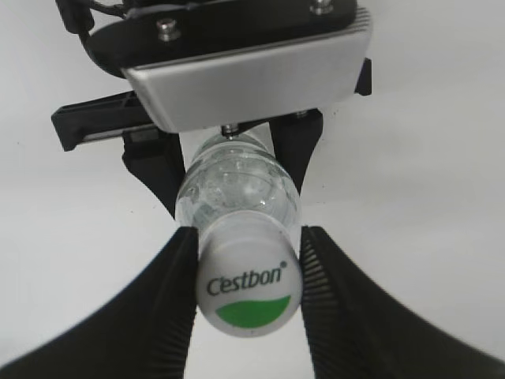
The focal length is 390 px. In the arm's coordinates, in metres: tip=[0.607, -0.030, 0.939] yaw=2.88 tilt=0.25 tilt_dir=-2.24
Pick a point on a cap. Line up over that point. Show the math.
Cap: pixel (246, 285)
Where the gripper would land: (251, 256)
Gap right in the picture ≈ -0.004 m
Gap up in the picture ≈ 0.001 m
Picture right, in the arm's axes = (cos(yaw), sin(yaw)) = (cos(2.88), sin(2.88)) = (-0.966, 0.259)
Picture up, in the arm's axes = (-sin(yaw), cos(yaw)) = (-0.259, -0.966)
Move = gap right × picture right + gap up × picture up = -0.004 × (-0.966, 0.259) + 0.001 × (-0.259, -0.966) = (0.004, -0.002) m
Goal = tip + move = (0.607, -0.030) + (0.004, -0.002) = (0.611, -0.032) m
Distance to move = √(0.004² + (-0.002)²) = 0.004 m
Already lined up (within 0.02 m)? 0.004 < 0.02, so yes
